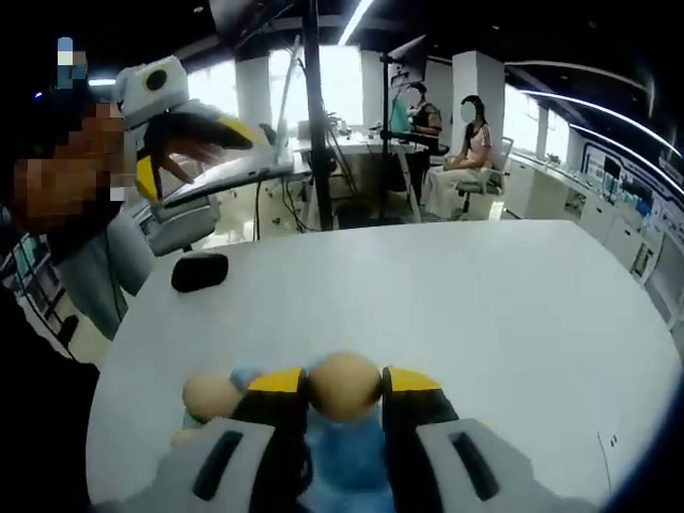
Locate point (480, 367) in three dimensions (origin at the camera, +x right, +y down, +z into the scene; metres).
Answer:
(0.127, 0.098, 0.168)

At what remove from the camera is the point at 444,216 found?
1.785 metres

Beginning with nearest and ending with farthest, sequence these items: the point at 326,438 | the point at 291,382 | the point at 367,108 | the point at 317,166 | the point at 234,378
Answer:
the point at 291,382 → the point at 326,438 → the point at 234,378 → the point at 317,166 → the point at 367,108

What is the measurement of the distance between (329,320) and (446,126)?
15.224 feet

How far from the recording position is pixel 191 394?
0.355 ft

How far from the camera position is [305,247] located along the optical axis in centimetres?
34.9

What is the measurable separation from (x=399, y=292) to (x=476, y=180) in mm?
1761

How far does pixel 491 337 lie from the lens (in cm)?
19.4

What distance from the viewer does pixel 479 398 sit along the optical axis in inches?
5.63

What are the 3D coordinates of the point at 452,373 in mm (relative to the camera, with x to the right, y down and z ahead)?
(96, 99, 168)

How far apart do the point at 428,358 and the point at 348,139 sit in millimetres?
2217

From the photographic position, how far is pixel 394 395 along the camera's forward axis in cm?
7.6

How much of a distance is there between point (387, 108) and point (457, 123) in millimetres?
3030

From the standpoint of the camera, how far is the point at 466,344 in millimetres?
192

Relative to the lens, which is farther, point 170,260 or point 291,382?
point 170,260

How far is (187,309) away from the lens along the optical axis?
0.238 m

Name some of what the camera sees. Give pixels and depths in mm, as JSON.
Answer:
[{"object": "white table", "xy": [459, 299], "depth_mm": 243}, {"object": "tan egg", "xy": [343, 386], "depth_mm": 93}, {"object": "blue egg tray", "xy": [347, 445], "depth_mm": 103}]

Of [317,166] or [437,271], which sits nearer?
[437,271]
